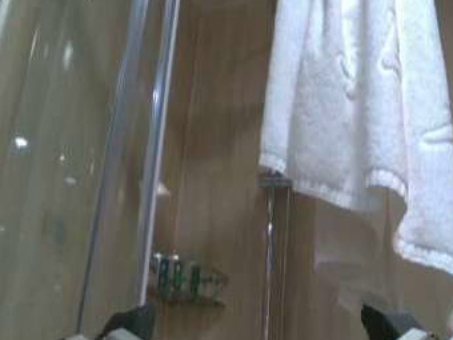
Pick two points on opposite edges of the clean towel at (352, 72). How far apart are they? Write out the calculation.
Physical span ≈ 25.5 cm
Endpoints: (269, 83), (443, 60)
Apparent span = sqrt((443 - 269)^2 + (83 - 60)^2) = 176 px
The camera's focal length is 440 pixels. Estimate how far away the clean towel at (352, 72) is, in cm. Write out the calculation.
Distance from the camera = focal length * physical span / apparent span = 440 * 25.5 / 176 = 63.8 cm
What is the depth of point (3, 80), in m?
0.85
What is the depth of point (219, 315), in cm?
145.6
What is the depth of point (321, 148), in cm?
60.3
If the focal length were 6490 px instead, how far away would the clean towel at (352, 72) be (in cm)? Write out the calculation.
Distance from the camera = focal length * physical span / apparent span = 6490 * 25.5 / 176 = 940.3 cm
